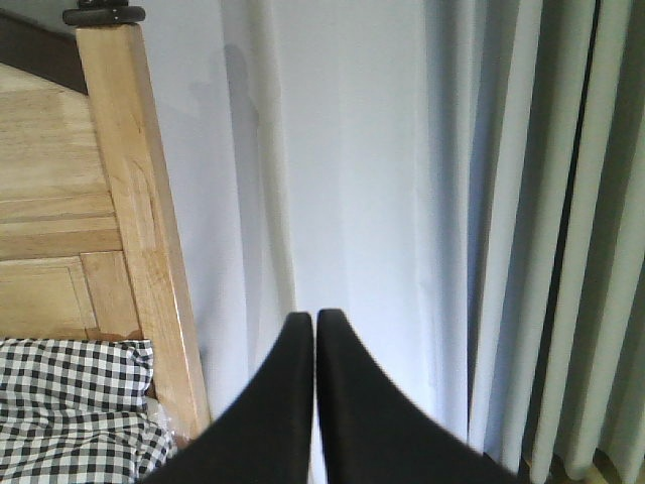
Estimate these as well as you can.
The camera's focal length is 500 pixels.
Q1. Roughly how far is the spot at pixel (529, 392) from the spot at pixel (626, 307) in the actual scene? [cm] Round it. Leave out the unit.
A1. 25

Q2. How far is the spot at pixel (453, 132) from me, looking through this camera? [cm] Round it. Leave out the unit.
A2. 83

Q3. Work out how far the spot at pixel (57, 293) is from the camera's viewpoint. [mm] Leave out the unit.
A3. 727

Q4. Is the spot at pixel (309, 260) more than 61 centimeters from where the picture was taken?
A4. Yes

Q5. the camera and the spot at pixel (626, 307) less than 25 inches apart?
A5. No

